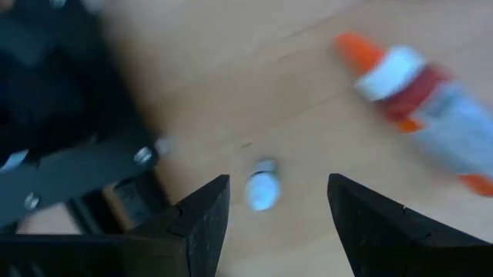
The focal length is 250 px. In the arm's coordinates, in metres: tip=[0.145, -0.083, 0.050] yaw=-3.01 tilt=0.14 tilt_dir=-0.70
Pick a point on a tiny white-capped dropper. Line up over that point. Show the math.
Tiny white-capped dropper: pixel (262, 188)
Where the gripper would land: (273, 146)
Offset right in the picture ~ -0.005 m
Offset up in the picture ~ -0.017 m
Picture right, in the arm's axes = (cos(yaw), sin(yaw)) = (cos(-3.01), sin(-3.01)) = (-0.991, -0.131)
Picture up, in the arm's axes = (-sin(yaw), cos(yaw)) = (0.131, -0.991)
Move = offset right * picture right + offset up * picture up = -0.005 * (-0.991, -0.131) + (-0.017) * (0.131, -0.991) = (0.003, 0.018) m
Goal = tip + move = (0.145, -0.083) + (0.003, 0.018) = (0.148, -0.065) m
Distance to move = sqrt(0.003**2 + 0.018**2) = 0.018 m
Already lined up (within 0.02 m)? 0.018 < 0.02, so yes
